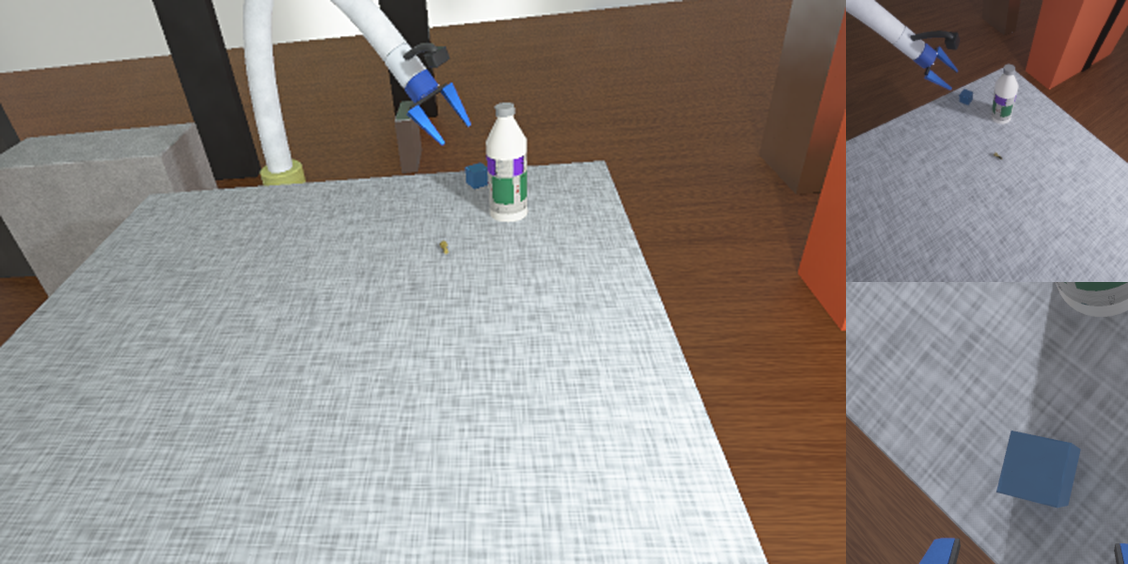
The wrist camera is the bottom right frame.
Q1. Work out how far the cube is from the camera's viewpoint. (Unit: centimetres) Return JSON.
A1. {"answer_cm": 21.0}

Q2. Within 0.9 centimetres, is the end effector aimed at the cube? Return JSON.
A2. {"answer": false}

